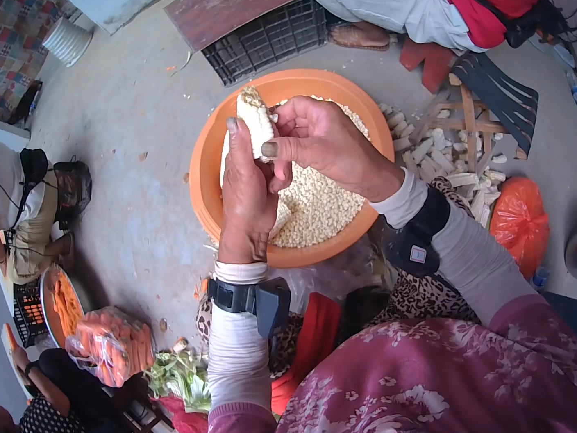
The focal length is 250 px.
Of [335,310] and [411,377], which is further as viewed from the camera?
[335,310]

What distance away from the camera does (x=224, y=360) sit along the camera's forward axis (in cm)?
26.7

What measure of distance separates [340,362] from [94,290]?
3.751 feet

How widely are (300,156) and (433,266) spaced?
0.182 metres

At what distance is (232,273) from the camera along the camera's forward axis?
0.259m

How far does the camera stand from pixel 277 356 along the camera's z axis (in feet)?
1.129

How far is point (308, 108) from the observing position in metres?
0.226

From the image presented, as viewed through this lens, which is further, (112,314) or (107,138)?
(107,138)

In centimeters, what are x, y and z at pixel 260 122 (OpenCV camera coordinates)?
(-2.7, -8.9, 22.7)

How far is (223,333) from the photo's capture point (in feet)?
0.880

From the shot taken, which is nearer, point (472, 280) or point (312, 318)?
point (472, 280)

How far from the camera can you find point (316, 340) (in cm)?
39.9

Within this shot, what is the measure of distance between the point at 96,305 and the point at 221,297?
104.3 centimetres

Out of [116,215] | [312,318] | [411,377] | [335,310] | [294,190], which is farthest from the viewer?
[116,215]

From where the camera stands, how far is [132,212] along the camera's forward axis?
868 millimetres

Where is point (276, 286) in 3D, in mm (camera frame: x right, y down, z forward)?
(-12, 70, 248)

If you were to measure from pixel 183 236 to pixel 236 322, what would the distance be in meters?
0.638

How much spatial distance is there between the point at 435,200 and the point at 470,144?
1.668ft

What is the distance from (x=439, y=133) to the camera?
2.075 feet

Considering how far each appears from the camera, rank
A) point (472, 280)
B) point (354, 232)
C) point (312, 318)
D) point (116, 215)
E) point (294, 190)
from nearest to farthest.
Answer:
point (472, 280) < point (312, 318) < point (354, 232) < point (294, 190) < point (116, 215)

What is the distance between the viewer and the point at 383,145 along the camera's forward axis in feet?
1.787

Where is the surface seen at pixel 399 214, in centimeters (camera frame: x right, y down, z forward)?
(11.4, -0.1, 24.0)

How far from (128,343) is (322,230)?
0.781 meters
